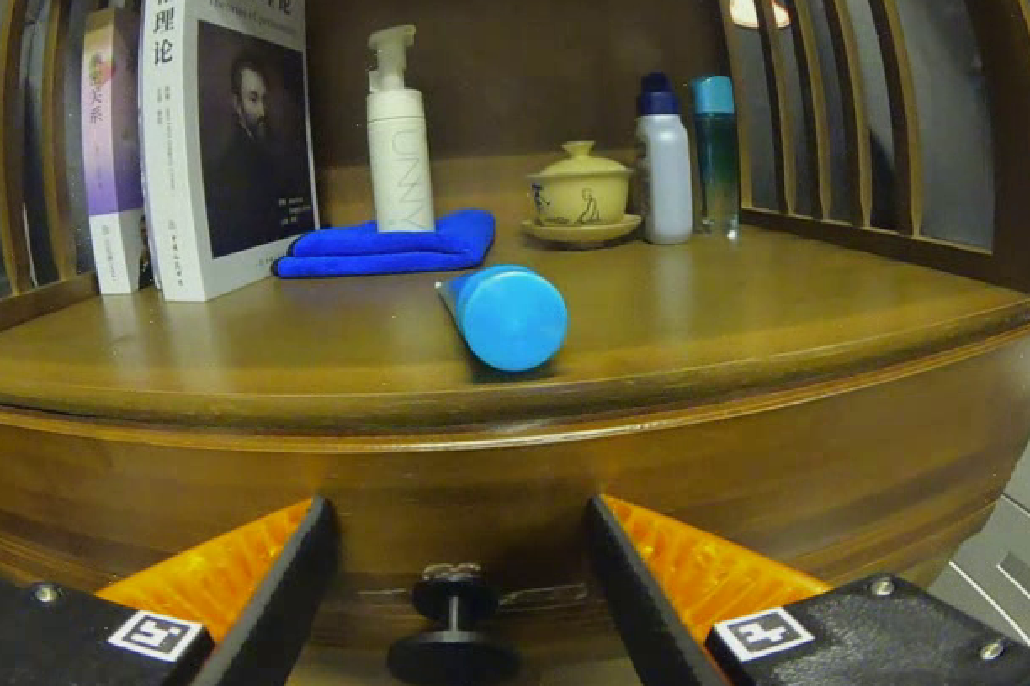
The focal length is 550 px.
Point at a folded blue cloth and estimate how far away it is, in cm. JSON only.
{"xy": [387, 246], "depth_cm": 34.6}
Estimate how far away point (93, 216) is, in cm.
32.5
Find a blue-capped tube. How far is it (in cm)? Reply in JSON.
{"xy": [509, 315], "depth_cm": 15.6}
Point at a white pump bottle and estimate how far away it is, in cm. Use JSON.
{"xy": [398, 142], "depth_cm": 38.2}
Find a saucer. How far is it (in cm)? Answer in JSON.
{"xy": [584, 237], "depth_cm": 37.1}
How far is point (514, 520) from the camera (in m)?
0.137
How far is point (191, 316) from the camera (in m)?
0.259
